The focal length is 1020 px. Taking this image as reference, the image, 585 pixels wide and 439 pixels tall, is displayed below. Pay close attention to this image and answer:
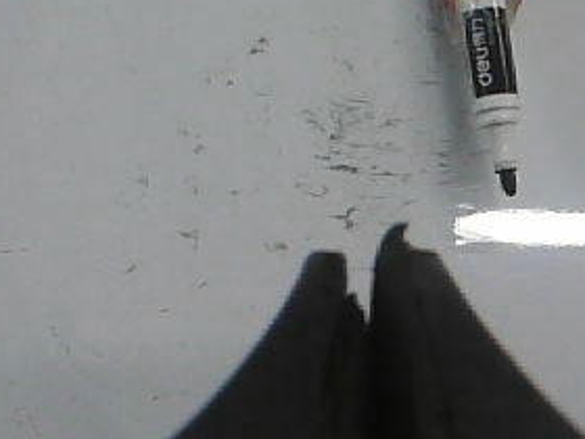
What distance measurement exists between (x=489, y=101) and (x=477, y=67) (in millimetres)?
11

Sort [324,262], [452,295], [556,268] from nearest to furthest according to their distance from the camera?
[452,295]
[324,262]
[556,268]

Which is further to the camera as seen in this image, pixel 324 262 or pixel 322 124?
pixel 322 124

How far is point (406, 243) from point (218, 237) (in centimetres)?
6.1

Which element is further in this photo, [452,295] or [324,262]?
[324,262]

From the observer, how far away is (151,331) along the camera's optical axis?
1.117 feet

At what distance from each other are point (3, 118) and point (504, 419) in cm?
29.1

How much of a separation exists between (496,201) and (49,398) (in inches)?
6.11

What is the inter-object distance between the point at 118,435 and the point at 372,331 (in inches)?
9.05

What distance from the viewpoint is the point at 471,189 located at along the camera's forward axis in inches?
13.15

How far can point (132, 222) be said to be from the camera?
0.343 meters

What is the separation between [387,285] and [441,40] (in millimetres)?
234

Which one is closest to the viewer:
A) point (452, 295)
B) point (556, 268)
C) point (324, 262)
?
point (452, 295)

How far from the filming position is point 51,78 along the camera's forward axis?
13.71 inches

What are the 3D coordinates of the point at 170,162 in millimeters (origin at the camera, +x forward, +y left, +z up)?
(343, 40, 19)

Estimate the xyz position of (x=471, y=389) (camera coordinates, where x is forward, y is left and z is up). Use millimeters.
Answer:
(90, -15, -15)

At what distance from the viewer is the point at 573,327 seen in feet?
1.076

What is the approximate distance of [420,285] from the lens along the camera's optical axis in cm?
11.2

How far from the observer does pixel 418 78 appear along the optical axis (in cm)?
33.8

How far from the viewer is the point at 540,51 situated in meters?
0.335

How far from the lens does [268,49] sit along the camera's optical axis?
1.124 ft

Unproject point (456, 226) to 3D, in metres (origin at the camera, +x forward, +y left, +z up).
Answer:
(0.334, -0.053, -0.003)
